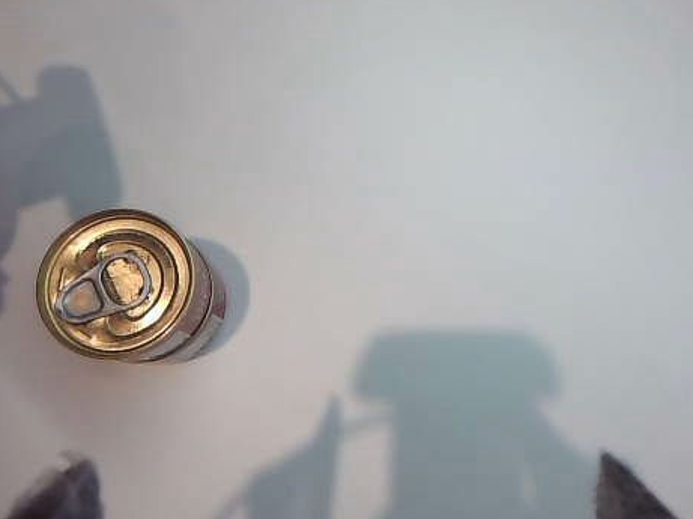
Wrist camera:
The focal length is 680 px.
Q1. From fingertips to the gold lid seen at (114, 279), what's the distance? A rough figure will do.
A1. 182 mm

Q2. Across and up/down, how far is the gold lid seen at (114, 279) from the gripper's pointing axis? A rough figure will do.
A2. 102 mm to the left; 74 mm down

